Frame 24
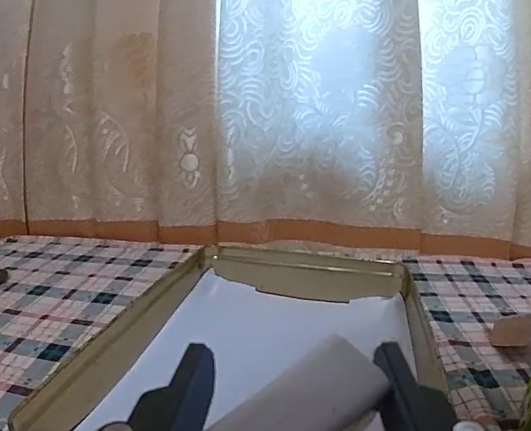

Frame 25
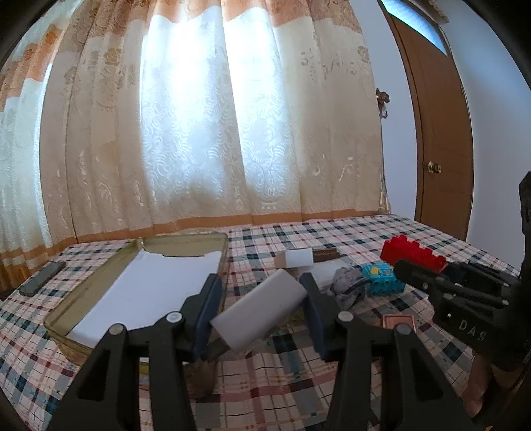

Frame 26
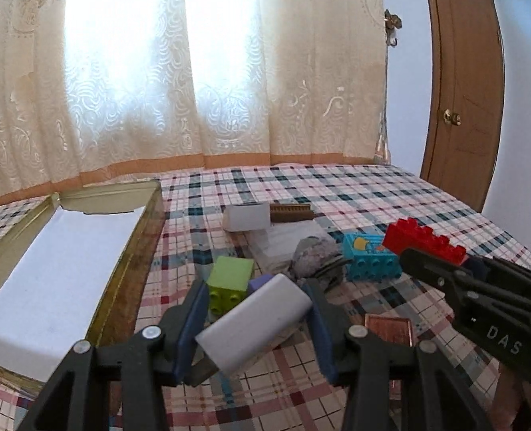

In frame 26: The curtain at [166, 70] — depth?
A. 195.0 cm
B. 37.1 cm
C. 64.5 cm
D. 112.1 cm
B
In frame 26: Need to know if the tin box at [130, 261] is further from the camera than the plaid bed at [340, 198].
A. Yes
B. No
B
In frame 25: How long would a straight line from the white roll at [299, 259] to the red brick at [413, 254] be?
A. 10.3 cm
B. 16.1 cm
B
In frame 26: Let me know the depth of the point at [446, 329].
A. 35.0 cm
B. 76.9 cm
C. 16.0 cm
C
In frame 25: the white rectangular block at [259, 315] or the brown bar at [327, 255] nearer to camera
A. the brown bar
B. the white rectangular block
B
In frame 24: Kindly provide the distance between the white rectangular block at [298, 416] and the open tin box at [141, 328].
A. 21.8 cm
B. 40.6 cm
A
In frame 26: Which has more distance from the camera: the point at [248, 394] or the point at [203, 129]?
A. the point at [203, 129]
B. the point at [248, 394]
A
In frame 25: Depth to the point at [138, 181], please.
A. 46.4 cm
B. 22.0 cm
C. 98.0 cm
A
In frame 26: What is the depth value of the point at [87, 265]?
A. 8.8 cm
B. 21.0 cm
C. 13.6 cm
B
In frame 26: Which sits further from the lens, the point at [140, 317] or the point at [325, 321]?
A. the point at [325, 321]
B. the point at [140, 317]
B
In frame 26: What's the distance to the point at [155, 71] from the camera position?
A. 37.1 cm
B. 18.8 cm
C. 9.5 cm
A
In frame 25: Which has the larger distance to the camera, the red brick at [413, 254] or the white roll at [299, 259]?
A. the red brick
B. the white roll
B
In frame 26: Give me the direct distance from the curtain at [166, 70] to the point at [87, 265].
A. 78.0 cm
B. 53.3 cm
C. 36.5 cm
C
